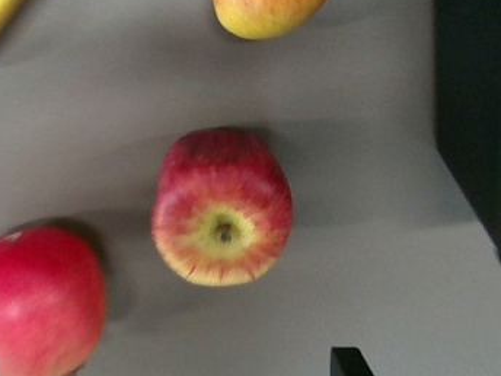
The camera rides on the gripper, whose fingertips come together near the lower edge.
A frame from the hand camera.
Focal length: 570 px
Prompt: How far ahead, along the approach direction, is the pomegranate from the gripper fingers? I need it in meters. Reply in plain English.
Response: Looking down the gripper's axis, the fingertips are behind the pomegranate by 0.102m.

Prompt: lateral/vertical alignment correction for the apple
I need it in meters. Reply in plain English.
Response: For the TCP to aim directly at the apple, the required in-plane correction is 0.019m to the right and 0.030m up.

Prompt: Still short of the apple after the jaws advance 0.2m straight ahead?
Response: no

